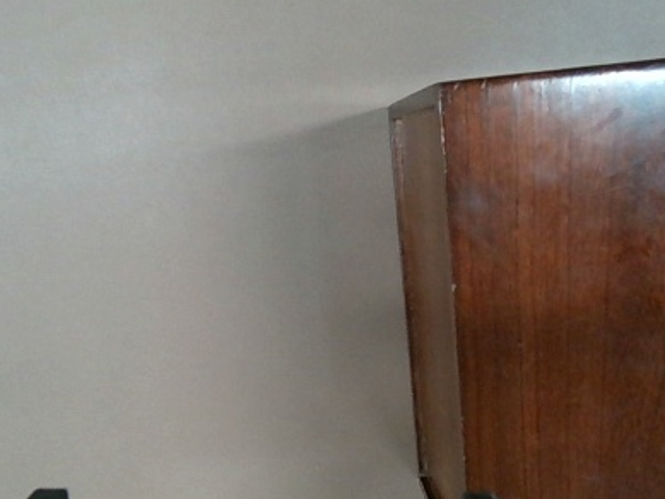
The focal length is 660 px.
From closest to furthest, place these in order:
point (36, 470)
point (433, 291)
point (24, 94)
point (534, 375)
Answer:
point (534, 375)
point (433, 291)
point (24, 94)
point (36, 470)

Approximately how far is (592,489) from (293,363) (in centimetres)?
28.2

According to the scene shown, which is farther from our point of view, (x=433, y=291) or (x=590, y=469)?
(x=433, y=291)

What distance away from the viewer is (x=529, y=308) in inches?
15.07

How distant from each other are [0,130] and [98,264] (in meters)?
0.14

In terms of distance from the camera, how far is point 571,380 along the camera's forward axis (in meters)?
0.39

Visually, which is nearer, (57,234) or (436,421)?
(436,421)

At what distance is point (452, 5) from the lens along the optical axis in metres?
0.56

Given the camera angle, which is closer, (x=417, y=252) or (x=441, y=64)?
(x=417, y=252)

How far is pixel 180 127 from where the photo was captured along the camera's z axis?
56.7cm

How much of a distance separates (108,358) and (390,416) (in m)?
0.27

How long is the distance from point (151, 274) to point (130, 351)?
0.07 meters

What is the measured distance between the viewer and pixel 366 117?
573 millimetres

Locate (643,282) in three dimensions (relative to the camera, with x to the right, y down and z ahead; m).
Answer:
(0.177, 0.019, 0.383)

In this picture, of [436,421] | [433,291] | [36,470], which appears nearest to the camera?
[433,291]

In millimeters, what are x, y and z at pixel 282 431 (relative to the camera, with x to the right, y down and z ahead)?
(-47, 170, 610)

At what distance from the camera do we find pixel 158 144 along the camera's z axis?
56.9 cm

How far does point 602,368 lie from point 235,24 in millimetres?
389

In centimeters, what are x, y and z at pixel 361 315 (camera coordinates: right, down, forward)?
(2.6, 6.0, 59.8)

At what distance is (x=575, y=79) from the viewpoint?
36.6cm

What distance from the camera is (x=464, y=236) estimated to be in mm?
376

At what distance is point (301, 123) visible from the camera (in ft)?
1.88

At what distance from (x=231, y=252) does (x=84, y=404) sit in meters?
0.20
